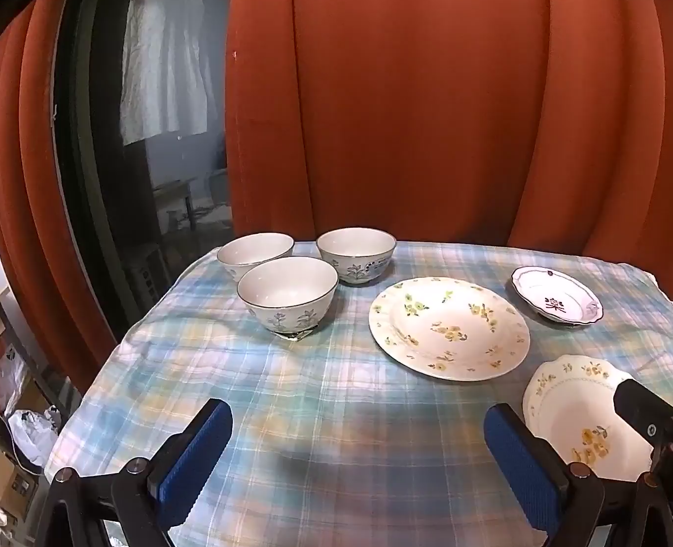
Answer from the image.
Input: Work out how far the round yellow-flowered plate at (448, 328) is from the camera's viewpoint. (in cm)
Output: 36.7cm
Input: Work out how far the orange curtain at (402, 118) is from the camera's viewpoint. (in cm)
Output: 49.3cm
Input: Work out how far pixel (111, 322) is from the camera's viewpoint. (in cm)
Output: 103.9cm
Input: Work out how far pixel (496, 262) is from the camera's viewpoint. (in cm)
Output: 54.8cm
